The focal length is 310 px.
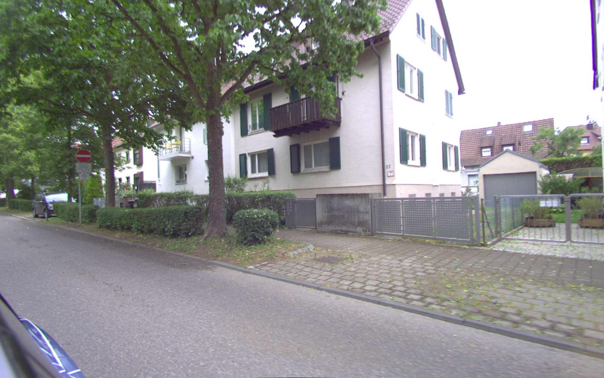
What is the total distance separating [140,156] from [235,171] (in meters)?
18.8

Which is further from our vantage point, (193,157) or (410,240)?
(193,157)

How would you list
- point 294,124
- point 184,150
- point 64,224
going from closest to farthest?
point 294,124
point 64,224
point 184,150

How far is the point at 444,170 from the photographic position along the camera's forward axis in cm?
1581

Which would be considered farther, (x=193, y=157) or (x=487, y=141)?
(x=487, y=141)

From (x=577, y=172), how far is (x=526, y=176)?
9.86 feet

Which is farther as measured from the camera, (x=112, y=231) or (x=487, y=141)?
(x=487, y=141)

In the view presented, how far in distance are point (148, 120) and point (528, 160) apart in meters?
22.8

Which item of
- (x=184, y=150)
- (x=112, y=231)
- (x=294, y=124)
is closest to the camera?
(x=112, y=231)

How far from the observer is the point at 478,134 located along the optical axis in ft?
124

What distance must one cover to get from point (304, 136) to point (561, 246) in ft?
33.4

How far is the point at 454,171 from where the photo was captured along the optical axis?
56.1 feet

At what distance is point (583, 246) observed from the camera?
7.02 meters

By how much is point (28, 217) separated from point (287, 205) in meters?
20.5

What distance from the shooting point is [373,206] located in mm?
9224

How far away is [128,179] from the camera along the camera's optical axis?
118 ft

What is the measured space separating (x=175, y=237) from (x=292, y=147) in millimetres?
7731

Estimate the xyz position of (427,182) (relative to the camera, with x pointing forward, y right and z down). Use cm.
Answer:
(1404, 583, -24)

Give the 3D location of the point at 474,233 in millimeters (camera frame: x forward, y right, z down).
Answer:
(7452, 4209, 1049)

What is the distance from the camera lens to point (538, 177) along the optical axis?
19.1 meters

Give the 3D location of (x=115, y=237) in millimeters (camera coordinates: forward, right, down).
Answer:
(10462, -6044, 1590)

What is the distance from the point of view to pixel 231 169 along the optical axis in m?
18.4

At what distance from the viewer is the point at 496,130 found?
36.6m
